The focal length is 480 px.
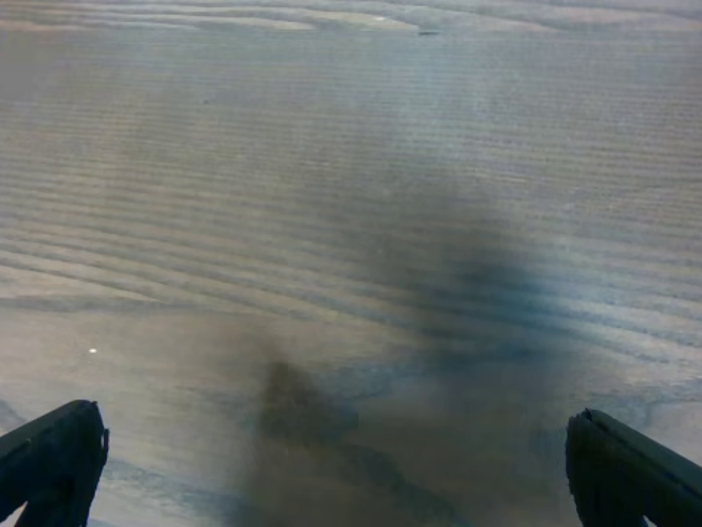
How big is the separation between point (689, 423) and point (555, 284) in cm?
6.4

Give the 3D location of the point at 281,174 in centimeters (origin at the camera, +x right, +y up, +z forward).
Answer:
(-3.4, 4.3, 23.3)

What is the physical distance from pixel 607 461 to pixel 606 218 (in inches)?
5.72

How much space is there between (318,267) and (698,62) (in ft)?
0.70

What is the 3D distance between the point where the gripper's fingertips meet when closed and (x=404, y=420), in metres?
0.09

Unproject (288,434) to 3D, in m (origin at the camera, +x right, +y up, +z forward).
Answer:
(-0.023, -0.063, 0.176)

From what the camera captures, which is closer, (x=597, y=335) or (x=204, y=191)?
(x=597, y=335)

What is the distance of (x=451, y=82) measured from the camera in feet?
0.81

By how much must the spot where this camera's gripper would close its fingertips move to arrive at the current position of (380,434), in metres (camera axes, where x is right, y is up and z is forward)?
(0.014, -0.028, 0.077)

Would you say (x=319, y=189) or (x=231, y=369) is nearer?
(x=231, y=369)

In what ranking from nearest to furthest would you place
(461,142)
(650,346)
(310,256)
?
(650,346) → (310,256) → (461,142)

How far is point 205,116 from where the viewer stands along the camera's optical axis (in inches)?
10.16

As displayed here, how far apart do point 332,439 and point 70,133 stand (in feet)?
0.74

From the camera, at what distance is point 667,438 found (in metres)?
0.16

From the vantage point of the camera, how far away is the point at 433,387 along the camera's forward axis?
178mm

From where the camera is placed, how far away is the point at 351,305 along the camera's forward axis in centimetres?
19.6

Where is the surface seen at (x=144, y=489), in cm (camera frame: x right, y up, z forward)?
(-7.6, -8.3, 17.2)

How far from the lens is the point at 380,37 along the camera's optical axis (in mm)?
272

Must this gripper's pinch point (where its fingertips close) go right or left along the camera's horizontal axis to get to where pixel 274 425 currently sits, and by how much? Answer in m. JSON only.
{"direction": "left", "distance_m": 0.026}

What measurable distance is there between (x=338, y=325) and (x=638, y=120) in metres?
0.17

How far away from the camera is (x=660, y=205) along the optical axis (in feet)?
0.66

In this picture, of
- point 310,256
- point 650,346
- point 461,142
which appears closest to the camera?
point 650,346

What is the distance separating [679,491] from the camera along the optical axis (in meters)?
0.07

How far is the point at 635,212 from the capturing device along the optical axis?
0.20m

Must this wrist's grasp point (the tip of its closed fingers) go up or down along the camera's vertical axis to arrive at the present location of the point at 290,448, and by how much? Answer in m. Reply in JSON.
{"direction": "down", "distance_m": 0.034}

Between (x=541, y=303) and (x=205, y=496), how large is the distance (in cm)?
14.6
